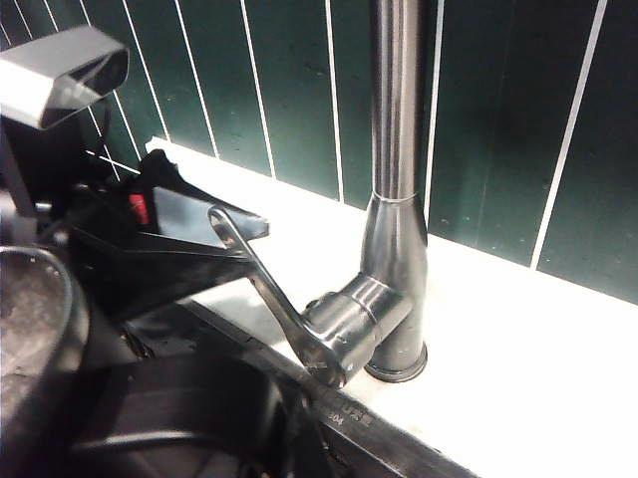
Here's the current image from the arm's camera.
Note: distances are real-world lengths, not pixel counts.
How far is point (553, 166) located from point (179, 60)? 315 millimeters
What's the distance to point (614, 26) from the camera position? 205 millimeters
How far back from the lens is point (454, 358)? 321 millimeters
